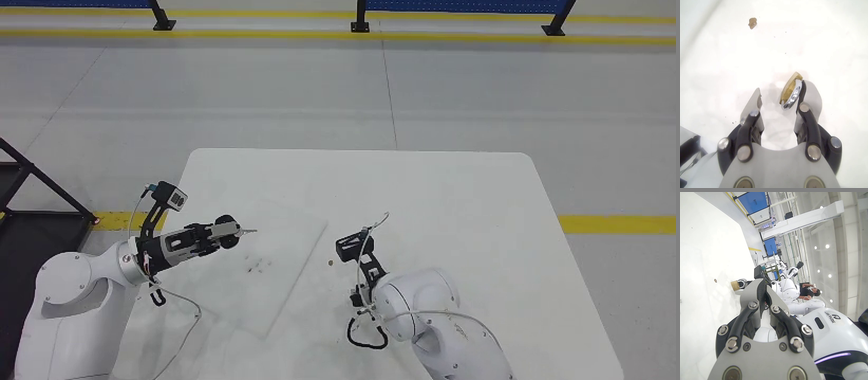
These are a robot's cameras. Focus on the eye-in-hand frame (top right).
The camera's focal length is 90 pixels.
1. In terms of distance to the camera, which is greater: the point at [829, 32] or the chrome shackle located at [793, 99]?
Of the two, the point at [829, 32] and the chrome shackle located at [793, 99], the farther is the point at [829, 32].
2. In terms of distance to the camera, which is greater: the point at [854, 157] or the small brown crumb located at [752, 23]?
Of the two, the point at [854, 157] and the small brown crumb located at [752, 23], the farther is the point at [854, 157].
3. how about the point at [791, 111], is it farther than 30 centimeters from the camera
no
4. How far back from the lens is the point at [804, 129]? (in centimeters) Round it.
The depth of the point at [804, 129] is 7 centimeters.
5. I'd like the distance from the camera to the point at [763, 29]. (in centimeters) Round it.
The distance from the camera to the point at [763, 29] is 12 centimeters.
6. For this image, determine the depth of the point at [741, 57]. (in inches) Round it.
From the viewpoint of this photo, the point at [741, 57] is 6 inches away.
